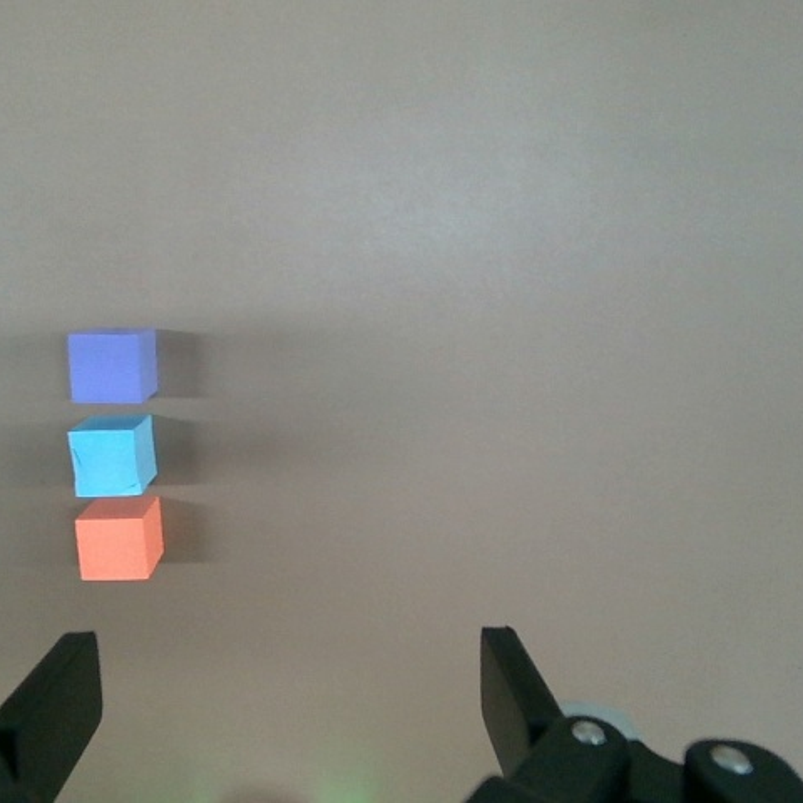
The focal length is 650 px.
Q: depth from camera for the blue block at (112,447)
In meters, please.
A: Depth: 0.565 metres.
Q: Give the horizontal offset in the image from the fingertips to the blue block at (112,447). In meters, please.
A: My estimate is 0.178 metres to the left.
